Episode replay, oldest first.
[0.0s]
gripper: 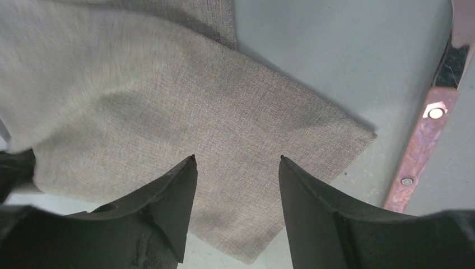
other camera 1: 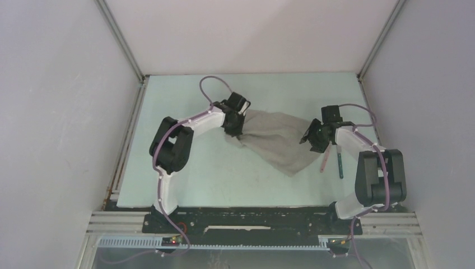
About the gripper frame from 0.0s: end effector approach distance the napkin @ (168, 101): 2.3 inches
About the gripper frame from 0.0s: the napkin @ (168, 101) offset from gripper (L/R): left 2.1 inches
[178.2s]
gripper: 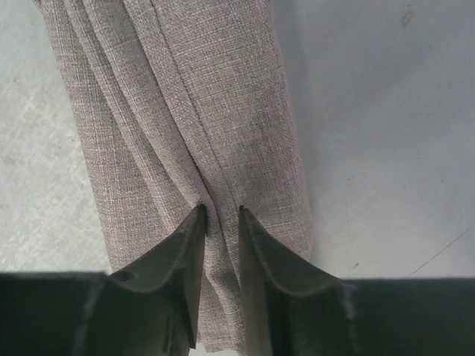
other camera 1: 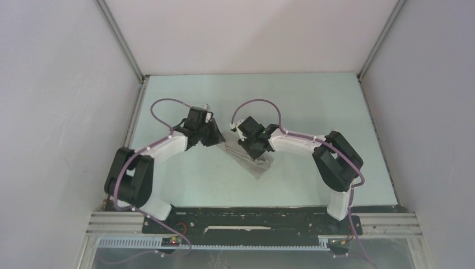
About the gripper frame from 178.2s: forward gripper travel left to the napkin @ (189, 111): 0.9 inches
